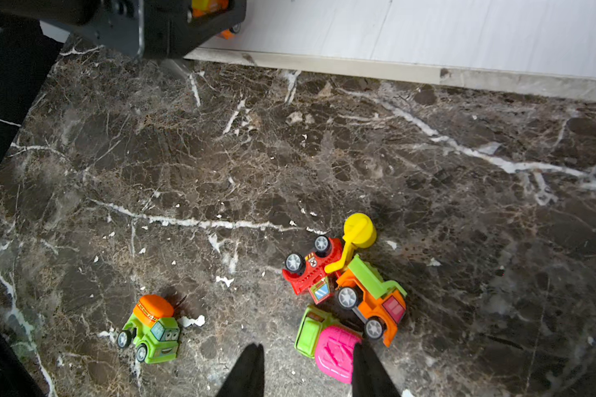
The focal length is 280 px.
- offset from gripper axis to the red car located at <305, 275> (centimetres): 0.1 right, then 4.2 down
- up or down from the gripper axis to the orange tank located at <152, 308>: down
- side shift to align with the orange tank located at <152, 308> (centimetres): 12.9 left
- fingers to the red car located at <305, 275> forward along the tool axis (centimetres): 8.3
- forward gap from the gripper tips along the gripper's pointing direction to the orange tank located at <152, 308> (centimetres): 10.7
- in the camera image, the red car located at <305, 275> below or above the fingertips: above
